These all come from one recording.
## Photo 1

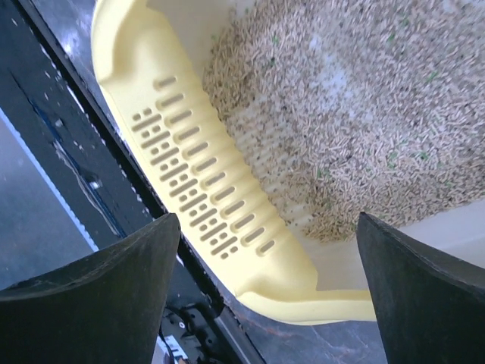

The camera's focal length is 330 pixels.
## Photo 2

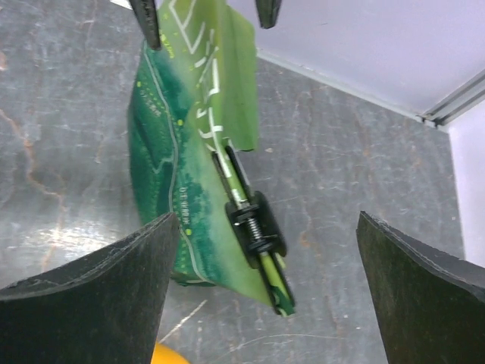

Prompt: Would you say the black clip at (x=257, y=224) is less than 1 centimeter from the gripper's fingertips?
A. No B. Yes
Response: A.

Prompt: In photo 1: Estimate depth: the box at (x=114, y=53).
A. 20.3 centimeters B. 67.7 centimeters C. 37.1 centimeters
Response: A.

